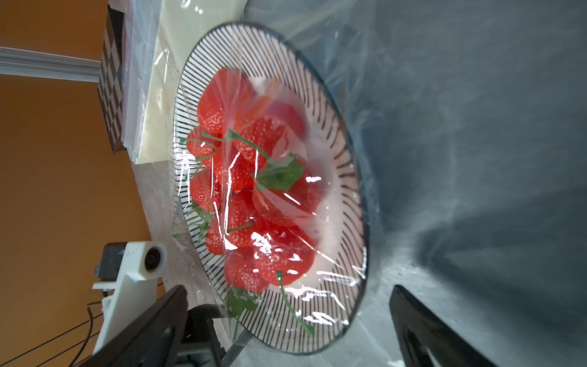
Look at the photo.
> Identify whether the end effector should move up or down in the wrist image to point at the plate at pixel (243, 46).
up
> Sideways distance, fingertips to the plate at pixel (243, 46) (millimetres)? No need to be exact.
left by 26 millimetres
> How much further along its pointing direction must the tool tip go to reach the level of the plate at pixel (243, 46) (millimetres)? No need to be exact.
70 millimetres
